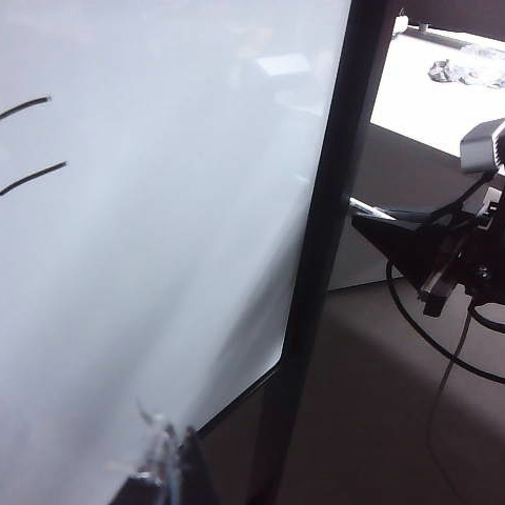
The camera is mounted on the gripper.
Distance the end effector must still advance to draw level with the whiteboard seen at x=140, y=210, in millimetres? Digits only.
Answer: 165
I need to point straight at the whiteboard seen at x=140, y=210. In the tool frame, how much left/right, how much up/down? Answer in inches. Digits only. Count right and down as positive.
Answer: [-1.4, 0.9]
